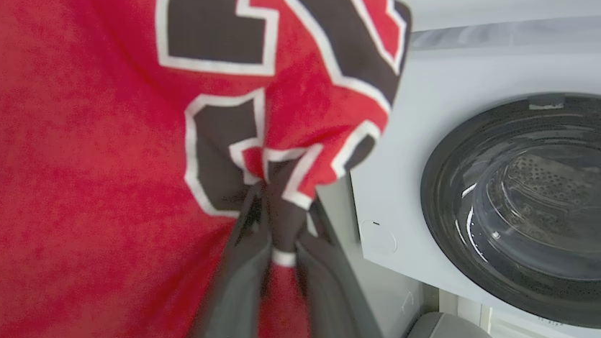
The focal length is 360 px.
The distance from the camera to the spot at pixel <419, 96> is 25.4 inches.
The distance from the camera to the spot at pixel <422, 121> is 25.8 inches.
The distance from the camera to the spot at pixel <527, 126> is 22.4 inches.
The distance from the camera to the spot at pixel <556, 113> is 21.6 inches.
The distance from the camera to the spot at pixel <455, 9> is 27.4 inches.
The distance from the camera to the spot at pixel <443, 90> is 24.9 inches.
